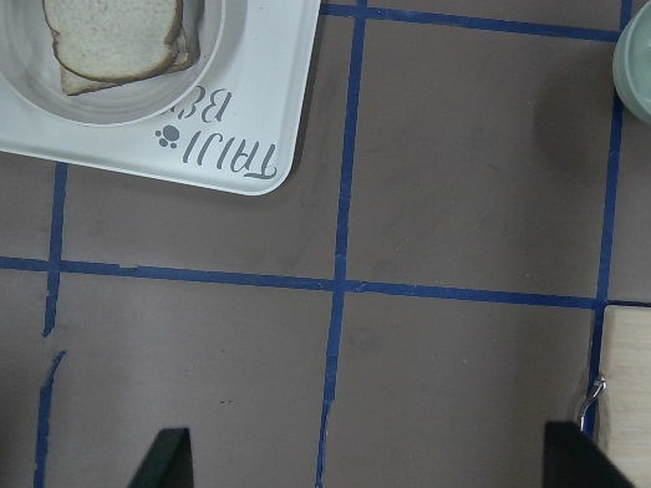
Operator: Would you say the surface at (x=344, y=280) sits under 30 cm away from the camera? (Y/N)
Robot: N.
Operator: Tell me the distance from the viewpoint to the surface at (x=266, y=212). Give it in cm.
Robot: Approximately 49.9 cm.
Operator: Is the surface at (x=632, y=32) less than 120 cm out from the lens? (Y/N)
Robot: Y.
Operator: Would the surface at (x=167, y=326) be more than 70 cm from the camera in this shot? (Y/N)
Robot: N.
